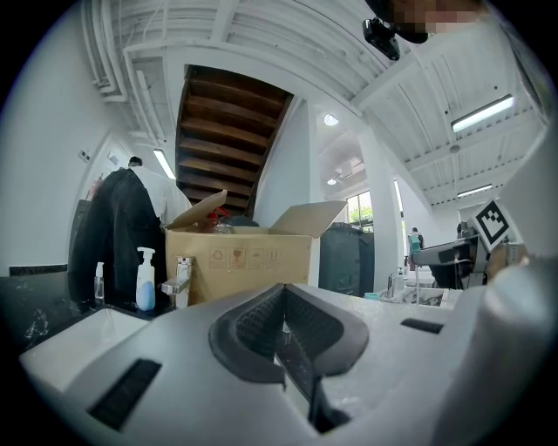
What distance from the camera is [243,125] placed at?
4.637 ft

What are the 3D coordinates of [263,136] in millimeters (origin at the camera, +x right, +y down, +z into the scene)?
(-225, -1138, 1583)

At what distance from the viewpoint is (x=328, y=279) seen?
925mm

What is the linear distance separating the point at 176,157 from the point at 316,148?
1738mm

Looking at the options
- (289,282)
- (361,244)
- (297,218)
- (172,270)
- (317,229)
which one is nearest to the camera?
(172,270)

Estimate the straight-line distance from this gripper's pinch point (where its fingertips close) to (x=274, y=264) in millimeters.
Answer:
343

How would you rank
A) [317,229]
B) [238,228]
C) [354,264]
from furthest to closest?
[354,264], [238,228], [317,229]

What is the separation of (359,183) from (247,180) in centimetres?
288.2

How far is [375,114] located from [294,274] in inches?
88.11

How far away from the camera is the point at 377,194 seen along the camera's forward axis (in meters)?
1.188

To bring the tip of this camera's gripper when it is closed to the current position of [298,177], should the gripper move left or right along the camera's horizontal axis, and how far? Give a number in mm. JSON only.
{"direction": "right", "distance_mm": 142}

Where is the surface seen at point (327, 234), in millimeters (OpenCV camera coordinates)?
(382, 113, 1036)

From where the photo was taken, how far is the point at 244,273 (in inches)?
15.77

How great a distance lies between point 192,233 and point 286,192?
39.08 inches

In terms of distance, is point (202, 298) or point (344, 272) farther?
point (344, 272)

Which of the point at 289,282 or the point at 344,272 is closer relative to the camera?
the point at 289,282

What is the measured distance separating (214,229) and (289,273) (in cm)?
48.3

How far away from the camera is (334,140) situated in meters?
2.449

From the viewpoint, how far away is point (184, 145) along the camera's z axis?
4.381ft

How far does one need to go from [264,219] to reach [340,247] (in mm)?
1038

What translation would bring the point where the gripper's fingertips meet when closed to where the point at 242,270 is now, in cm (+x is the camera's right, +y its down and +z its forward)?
(-12.9, 10.6, 28.9)

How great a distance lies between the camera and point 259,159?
5.733ft

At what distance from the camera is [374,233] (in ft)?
3.805

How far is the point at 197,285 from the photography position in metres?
0.349

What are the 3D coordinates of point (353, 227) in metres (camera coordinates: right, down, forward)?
(0.630, 0.060, 1.053)

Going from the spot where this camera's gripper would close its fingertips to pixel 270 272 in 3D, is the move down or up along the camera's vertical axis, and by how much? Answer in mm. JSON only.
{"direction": "down", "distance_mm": 123}

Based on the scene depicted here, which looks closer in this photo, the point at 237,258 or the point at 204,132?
the point at 237,258
